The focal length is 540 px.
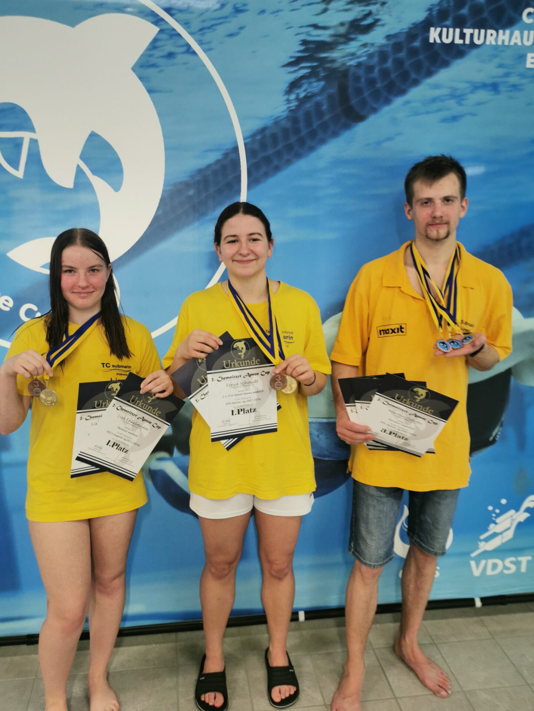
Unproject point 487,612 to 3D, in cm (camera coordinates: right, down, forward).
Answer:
(113, 132, 279)

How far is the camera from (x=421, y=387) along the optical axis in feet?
6.36

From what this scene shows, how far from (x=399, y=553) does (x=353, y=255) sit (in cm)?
150

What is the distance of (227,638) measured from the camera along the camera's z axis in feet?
8.42

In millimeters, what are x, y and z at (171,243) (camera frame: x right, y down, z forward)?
(-415, -485, 2355)

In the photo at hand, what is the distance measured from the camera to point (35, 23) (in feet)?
7.11

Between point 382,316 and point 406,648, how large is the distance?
1481mm

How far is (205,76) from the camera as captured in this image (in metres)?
2.27

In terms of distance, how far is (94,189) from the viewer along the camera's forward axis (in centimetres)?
229

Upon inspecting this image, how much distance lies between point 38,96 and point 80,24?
33 centimetres

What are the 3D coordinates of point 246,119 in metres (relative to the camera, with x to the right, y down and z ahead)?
(-0.09, -1.00, 2.31)

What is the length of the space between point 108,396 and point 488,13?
7.40 feet

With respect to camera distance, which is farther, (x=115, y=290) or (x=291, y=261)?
(x=291, y=261)

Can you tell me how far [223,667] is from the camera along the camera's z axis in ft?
7.32

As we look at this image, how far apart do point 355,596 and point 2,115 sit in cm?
240

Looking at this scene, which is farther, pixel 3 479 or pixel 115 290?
pixel 3 479

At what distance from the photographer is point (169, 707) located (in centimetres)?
216

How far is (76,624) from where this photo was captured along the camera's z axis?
193 cm

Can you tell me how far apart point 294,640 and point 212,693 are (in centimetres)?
54

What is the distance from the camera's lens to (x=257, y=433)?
1916 millimetres

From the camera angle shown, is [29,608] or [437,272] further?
[29,608]
